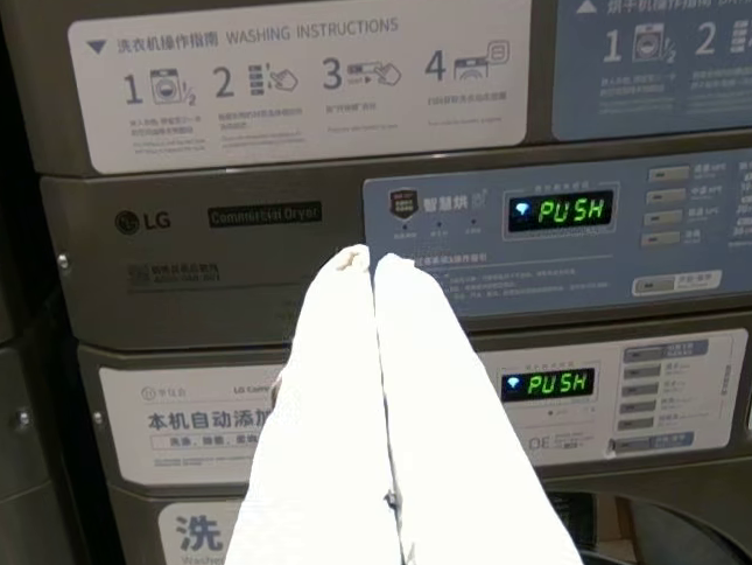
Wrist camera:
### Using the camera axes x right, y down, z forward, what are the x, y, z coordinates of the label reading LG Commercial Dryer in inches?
(1.5, -6.2, 18.9)

